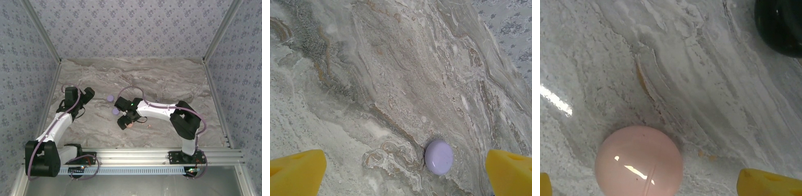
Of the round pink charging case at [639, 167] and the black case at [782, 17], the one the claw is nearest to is the round pink charging case.
